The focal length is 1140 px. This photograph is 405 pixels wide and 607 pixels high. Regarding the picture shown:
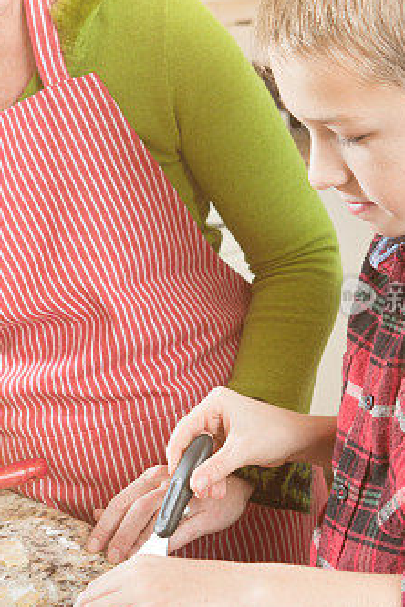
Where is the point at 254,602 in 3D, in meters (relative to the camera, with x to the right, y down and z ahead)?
(0.03, 0.18, 0.68)

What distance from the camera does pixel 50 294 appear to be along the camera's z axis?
1.13m

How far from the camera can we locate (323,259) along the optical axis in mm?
1182

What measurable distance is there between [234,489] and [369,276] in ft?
0.84

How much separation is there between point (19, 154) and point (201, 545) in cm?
43

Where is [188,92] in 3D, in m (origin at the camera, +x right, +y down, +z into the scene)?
(-0.01, -0.20, 1.10)

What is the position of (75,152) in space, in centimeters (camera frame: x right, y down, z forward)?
(-13, -15, 112)

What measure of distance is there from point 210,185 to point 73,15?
216 millimetres

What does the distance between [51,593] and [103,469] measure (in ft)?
1.16

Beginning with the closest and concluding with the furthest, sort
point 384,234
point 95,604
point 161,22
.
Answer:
point 95,604 < point 384,234 < point 161,22

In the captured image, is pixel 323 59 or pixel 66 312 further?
pixel 66 312

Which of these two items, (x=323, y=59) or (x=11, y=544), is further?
(x=11, y=544)

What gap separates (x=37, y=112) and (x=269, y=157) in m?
0.23

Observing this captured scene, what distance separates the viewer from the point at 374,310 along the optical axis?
881 millimetres

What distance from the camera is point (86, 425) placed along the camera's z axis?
1147 millimetres

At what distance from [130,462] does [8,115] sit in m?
0.37

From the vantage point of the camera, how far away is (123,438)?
3.78 feet

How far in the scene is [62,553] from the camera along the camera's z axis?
0.87 m

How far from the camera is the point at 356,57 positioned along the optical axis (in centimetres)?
73

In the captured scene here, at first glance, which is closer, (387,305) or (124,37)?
(387,305)

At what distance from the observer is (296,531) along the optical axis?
118cm

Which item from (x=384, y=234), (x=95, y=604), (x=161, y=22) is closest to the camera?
(x=95, y=604)

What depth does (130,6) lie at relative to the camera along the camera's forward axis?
3.63ft
